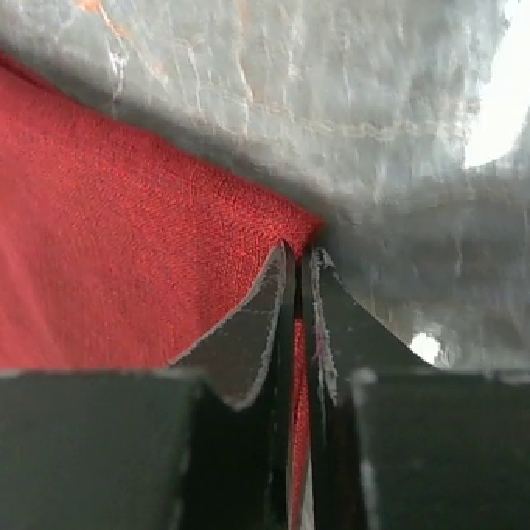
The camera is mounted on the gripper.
Lateral offset, tool tip to the cloth seen at (103,246)? Answer: Around 7.0 centimeters left.
Tell me the along-axis distance from the gripper's tips to the cloth seen at (103,246). Answer: Estimated 4.0 centimeters.
